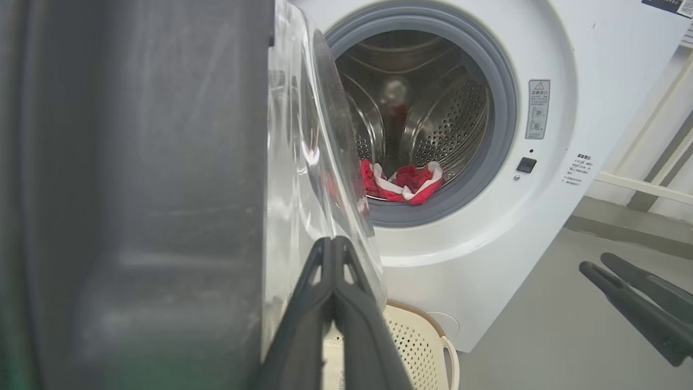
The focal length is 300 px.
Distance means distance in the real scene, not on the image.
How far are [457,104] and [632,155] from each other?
1025 mm

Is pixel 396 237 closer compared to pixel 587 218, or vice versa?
pixel 396 237

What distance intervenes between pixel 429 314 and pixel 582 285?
759 millimetres

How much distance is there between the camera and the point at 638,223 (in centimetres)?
138.0

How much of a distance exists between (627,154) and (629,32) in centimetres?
119.2

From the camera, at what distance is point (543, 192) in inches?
18.31

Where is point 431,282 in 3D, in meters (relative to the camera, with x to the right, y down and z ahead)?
(0.166, 0.171, 0.574)

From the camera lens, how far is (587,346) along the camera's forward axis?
78.4 centimetres

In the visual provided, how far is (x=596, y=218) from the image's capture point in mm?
1340

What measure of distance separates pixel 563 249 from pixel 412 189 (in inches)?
38.17

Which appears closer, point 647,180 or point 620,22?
point 620,22

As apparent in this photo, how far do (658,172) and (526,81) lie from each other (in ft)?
5.140

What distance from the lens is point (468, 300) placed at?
1.921 feet

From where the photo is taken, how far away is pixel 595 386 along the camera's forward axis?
67.8 centimetres

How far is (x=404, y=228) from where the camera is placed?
1.805 feet

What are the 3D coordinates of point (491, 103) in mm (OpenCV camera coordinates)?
(209, -131, 445)

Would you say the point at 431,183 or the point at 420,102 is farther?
the point at 420,102

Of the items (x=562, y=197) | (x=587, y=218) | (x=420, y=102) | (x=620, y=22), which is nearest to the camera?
(x=620, y=22)

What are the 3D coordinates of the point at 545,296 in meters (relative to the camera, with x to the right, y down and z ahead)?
(0.631, 0.323, 0.931)

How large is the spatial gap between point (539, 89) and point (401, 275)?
373 millimetres

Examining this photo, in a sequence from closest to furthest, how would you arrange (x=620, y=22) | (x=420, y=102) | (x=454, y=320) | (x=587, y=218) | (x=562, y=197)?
(x=620, y=22) < (x=562, y=197) < (x=454, y=320) < (x=420, y=102) < (x=587, y=218)

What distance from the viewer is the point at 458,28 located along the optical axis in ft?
1.302

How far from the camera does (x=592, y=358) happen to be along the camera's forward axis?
2.453ft
